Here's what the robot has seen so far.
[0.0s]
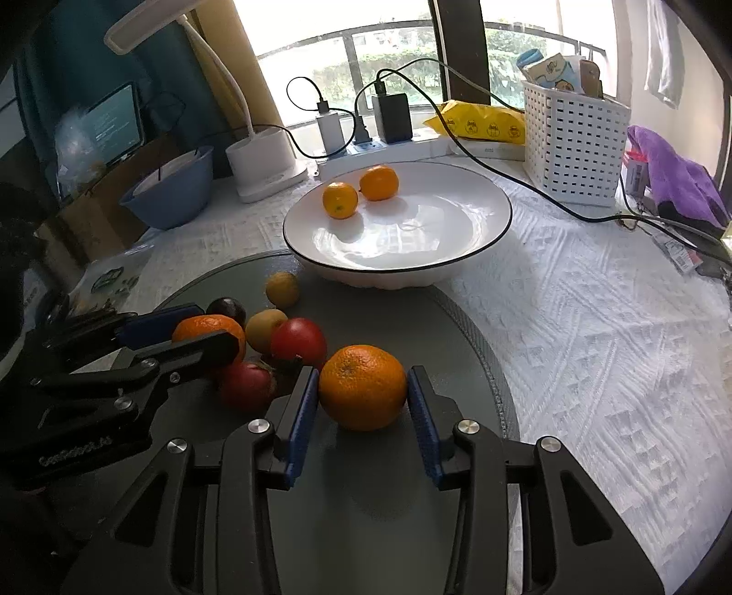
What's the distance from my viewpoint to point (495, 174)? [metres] 0.273 metres.
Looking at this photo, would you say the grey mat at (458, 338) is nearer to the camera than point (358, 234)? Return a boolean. True
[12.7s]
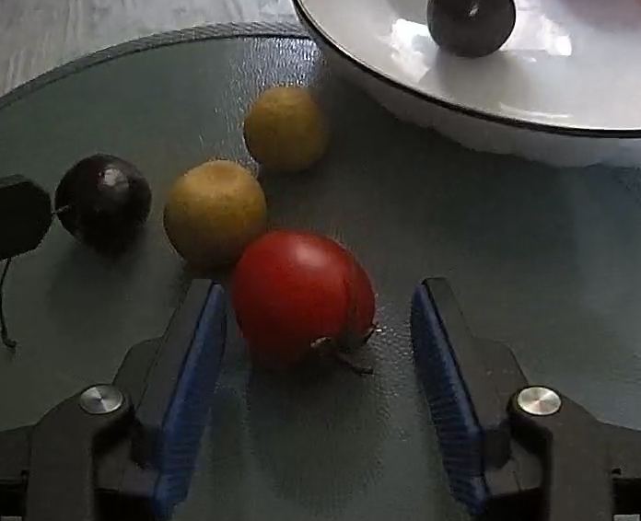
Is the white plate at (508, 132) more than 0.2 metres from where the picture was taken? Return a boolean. False
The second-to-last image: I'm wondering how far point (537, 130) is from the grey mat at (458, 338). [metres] 0.233 metres.
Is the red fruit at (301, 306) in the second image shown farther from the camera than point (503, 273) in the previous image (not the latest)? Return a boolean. False
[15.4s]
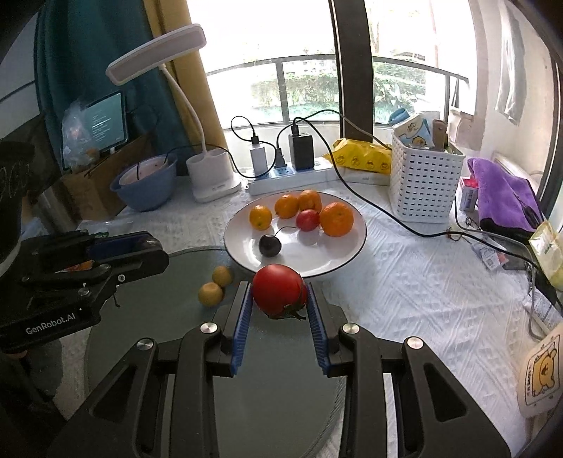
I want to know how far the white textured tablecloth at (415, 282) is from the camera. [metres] 0.207 metres.
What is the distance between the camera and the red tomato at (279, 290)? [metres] 0.110 metres.
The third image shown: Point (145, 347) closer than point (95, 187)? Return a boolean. True
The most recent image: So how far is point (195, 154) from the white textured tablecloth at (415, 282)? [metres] 0.506 metres.
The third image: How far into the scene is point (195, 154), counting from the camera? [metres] 0.473 metres.
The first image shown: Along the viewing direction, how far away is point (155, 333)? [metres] 0.132 metres.
